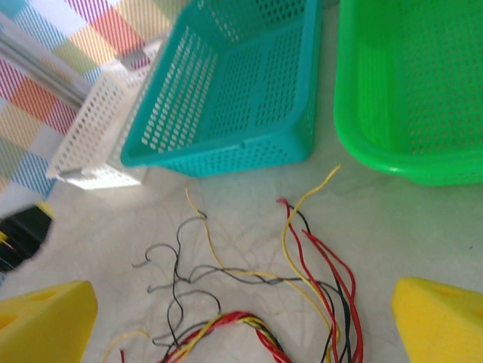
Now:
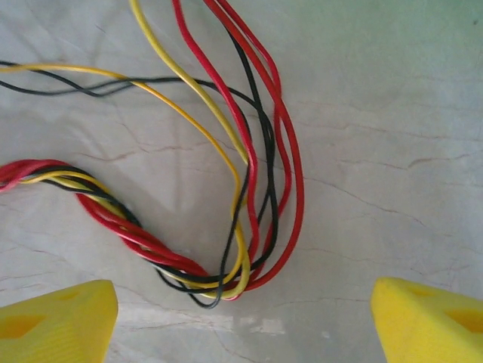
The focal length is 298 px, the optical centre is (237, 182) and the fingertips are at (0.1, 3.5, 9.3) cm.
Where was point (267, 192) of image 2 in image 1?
[345, 345]
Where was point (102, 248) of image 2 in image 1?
[264, 360]
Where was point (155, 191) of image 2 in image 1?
[291, 333]
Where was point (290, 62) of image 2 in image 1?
[360, 269]
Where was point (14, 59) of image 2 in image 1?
[239, 266]
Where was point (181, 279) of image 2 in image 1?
out of view
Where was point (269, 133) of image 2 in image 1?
[346, 310]
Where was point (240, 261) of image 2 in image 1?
out of view
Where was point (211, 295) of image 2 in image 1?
out of view
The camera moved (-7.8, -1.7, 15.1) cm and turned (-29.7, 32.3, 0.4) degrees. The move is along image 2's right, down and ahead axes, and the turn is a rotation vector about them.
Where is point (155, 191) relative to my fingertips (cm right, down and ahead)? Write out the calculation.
Same point in image 1: (291, 333)
Lens distortion: small, but the parallax is too slight for a reliable depth
Depth ≈ 13.9 cm
Right of the camera = (x − centre x) × depth / focal length = (155 − 237) × 13.9 / 298 = -3.8 cm
Down from the camera = (y − centre y) × depth / focal length = (191 − 182) × 13.9 / 298 = 0.4 cm
Offset = (right, down, depth) − fingertips = (-3.8, 0.4, 13.9) − (0.1, 3.5, 9.3) = (-3.9, -3.1, 4.6) cm
Between the fingers? no
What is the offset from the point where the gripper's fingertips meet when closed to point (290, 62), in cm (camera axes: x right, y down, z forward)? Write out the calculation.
Same point in image 1: (360, 269)
Lens distortion: small
Without the rotation = (360, 269) rotated by (29.7, -32.3, -0.4) degrees = (181, 106)
Disparity in x = 181 − 290 = -109 px
Pixels from centre = 181 − 237 = -56 px
Depth = (focal length × move right − pixels from centre × move ahead) / disparity = (298 × (-7.8) − (-56) × 15.1) / (-109) = (-2324.4 − (-845.6)) / (-109) = -1478.8 / (-109) = 13.6 cm
Right of the camera = (x − centre x) × depth / focal length = (290 − 237) × 13.6 / 298 = 2.4 cm
Down from the camera = (y − centre y) × depth / focal length = (62 − 182) × 13.6 / 298 = -5.5 cm
Offset = (right, down, depth) − fingertips = (2.4, -5.5, 13.6) − (0.1, 3.5, 9.3) = (2.3, -9.0, 4.3) cm
Between the fingers? no
